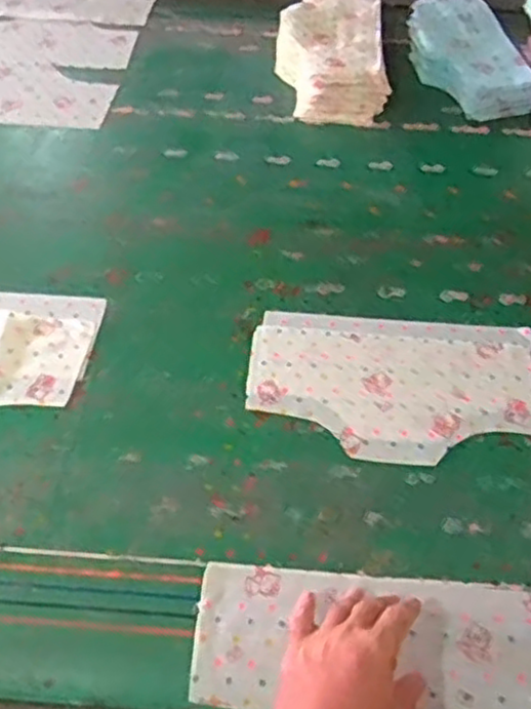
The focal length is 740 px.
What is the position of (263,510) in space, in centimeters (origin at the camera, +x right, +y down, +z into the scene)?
(-0.1, 15.3, 74.1)

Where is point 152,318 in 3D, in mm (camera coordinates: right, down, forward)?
(-135, -44, 887)

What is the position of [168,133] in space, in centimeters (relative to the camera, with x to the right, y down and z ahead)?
(-14.7, -33.6, 110.6)

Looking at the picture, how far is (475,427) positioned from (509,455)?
1.80 inches

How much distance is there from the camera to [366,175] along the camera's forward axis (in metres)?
1.06

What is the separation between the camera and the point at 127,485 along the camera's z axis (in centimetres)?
76.2

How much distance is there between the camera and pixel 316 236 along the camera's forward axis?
39.10 inches

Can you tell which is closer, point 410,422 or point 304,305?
point 410,422

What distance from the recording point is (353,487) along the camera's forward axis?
756 millimetres

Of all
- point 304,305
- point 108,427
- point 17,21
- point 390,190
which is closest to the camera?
point 108,427

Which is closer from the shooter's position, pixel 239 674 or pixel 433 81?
pixel 239 674

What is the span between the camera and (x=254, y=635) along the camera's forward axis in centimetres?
67.2

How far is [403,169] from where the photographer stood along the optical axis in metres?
1.06

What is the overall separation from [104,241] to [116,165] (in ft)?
0.54

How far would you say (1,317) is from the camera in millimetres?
889

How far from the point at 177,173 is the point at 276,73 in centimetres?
29.6

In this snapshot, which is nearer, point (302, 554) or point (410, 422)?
point (302, 554)

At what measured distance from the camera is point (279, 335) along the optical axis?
88.0 centimetres

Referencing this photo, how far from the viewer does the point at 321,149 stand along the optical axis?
1096 millimetres

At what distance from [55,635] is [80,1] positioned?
46.38 inches

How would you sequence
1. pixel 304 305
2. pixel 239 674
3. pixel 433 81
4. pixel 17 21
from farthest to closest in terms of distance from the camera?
pixel 17 21 > pixel 433 81 > pixel 304 305 > pixel 239 674

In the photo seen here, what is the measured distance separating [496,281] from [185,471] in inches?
18.28
